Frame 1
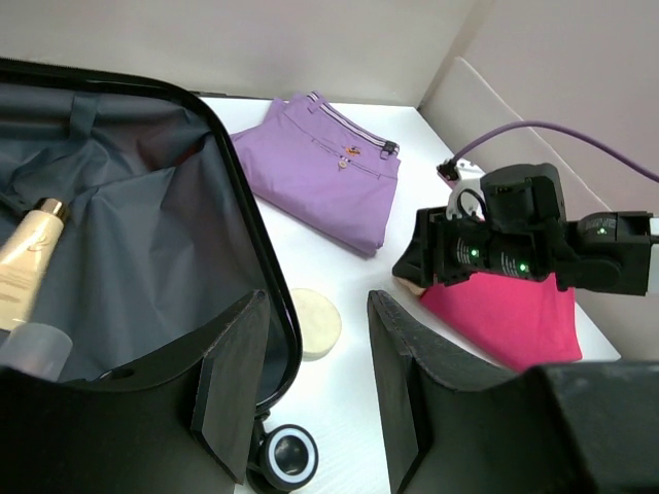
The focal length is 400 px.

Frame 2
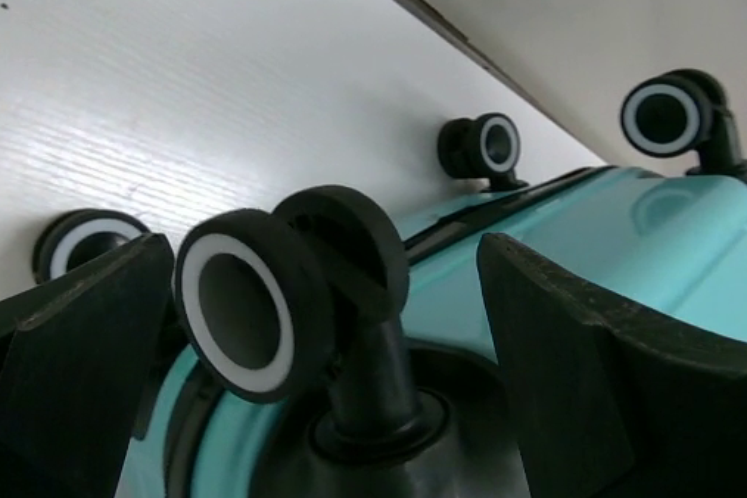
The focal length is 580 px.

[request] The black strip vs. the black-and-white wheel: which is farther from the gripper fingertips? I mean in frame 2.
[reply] The black strip.
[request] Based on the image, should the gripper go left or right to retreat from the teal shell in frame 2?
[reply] Left.
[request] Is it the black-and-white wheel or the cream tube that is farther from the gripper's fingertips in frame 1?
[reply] The cream tube.
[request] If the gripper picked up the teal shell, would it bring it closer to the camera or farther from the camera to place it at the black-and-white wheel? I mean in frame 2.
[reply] Closer.
